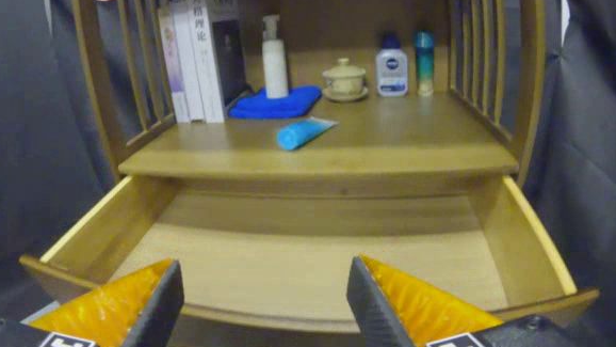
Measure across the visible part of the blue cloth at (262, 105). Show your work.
Physical size ≈ 15.8 cm
Opposite edges: (231, 109), (316, 100)
Size in pixels = sqrt((316 - 231)^2 + (109 - 100)^2) = 85 px
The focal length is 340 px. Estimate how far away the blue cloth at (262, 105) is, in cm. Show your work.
Distance = focal length * physical size / size in pixels = 340 * 15.8 / 85 = 63.2 cm
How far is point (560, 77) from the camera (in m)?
0.723
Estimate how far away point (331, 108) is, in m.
0.626
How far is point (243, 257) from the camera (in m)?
0.411
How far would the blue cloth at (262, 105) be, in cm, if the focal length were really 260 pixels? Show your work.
Distance = focal length * physical size / size in pixels = 260 * 15.8 / 85 = 48.3 cm
